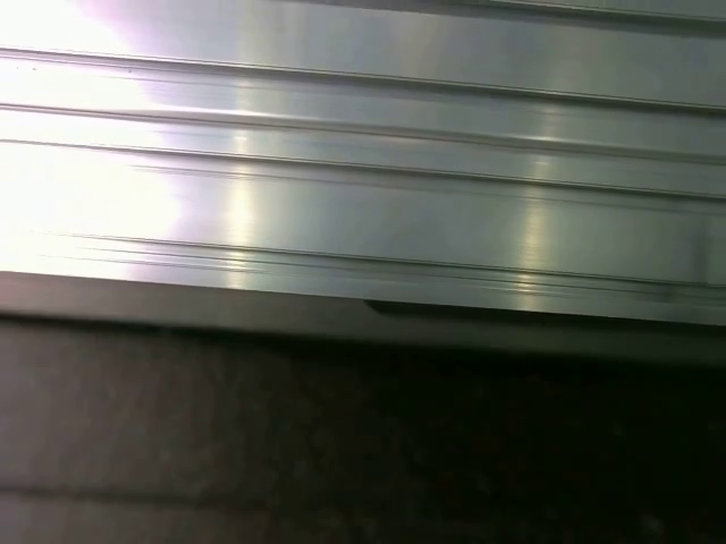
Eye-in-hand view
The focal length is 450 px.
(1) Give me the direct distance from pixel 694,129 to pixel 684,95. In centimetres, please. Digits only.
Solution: 1.5
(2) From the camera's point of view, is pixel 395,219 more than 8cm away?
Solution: yes
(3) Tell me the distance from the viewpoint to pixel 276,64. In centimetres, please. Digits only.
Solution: 19.2
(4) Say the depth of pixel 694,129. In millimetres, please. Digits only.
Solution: 192
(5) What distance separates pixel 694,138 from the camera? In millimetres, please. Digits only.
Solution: 192
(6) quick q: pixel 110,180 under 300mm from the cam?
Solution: yes
